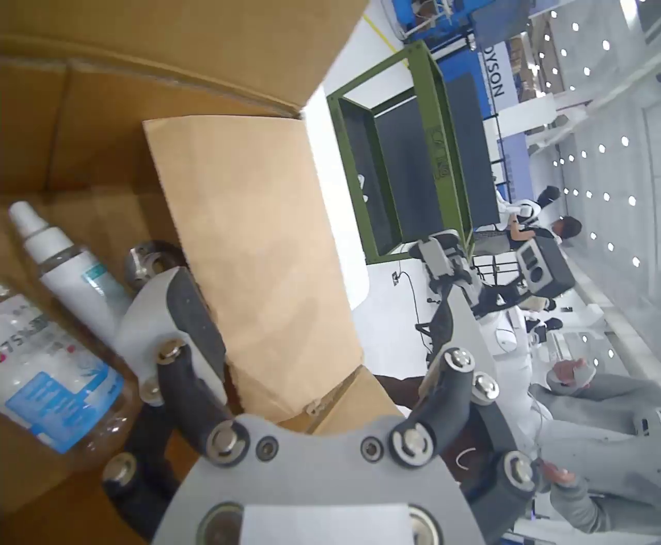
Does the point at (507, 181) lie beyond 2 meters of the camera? Yes.
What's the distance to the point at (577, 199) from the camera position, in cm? 492.5 centimeters or so.
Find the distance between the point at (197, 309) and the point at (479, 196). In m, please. My estimate is 1.412 meters.
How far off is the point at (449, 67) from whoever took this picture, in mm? That's 3842 millimeters.
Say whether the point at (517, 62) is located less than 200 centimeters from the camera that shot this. No.
